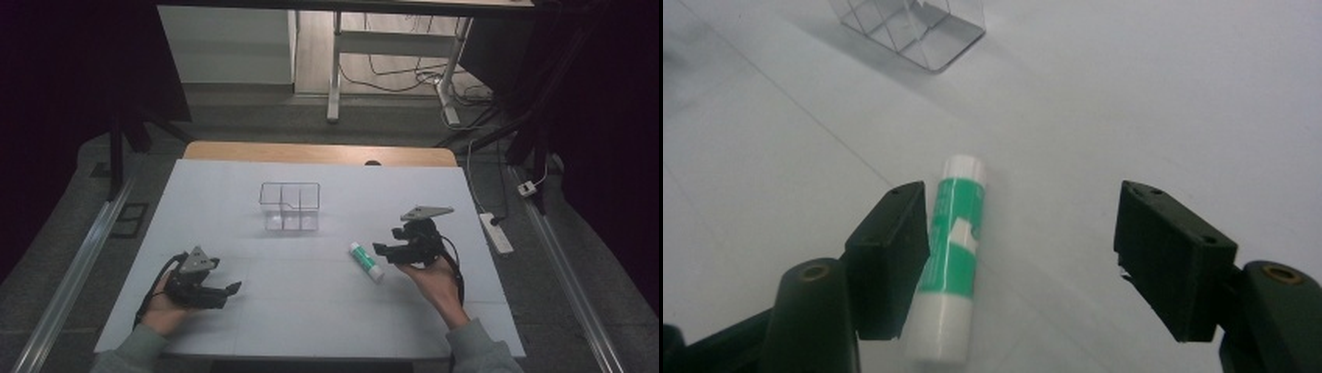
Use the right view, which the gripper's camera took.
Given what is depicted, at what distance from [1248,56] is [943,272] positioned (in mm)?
234

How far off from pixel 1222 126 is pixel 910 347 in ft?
0.660

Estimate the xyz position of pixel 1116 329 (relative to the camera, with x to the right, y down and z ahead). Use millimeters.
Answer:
(55, 64, 149)

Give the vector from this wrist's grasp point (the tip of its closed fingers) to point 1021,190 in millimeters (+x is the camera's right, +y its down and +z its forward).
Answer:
(8, -4, 77)

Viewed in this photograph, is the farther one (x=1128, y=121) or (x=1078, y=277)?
(x=1128, y=121)

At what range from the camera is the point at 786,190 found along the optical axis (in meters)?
0.211

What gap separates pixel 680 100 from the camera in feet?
0.881

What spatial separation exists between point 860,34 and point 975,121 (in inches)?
5.71

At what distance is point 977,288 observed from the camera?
16.6cm

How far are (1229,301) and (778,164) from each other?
0.247 metres

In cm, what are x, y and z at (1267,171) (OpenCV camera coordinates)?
(14.5, -0.8, 17.7)

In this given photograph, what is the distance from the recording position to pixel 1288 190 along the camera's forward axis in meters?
0.170

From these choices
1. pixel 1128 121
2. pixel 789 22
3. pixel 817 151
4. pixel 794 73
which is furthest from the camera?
pixel 789 22

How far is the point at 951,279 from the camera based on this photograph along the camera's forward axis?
0.471 ft

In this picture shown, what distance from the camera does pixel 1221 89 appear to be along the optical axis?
20.7 centimetres

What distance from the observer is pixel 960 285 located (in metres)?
0.144

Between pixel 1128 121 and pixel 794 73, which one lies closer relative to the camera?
pixel 1128 121

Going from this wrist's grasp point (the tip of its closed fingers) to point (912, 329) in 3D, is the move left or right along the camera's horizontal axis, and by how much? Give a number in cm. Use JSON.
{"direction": "left", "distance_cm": 4.1}

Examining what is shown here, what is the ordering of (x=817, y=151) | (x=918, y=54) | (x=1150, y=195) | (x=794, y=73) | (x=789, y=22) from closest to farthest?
(x=1150, y=195) → (x=817, y=151) → (x=918, y=54) → (x=794, y=73) → (x=789, y=22)

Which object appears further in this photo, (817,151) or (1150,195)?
(817,151)

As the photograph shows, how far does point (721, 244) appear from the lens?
19.7 cm

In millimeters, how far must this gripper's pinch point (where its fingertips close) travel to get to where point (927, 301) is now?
61

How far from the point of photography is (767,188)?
0.213 meters

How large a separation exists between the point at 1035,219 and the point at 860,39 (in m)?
0.215

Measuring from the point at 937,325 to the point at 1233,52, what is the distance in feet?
0.810

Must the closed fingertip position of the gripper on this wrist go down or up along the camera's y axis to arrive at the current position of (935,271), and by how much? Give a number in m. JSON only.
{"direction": "down", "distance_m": 0.030}

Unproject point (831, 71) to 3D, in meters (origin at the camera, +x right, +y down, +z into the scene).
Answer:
(-0.126, -0.090, 0.263)
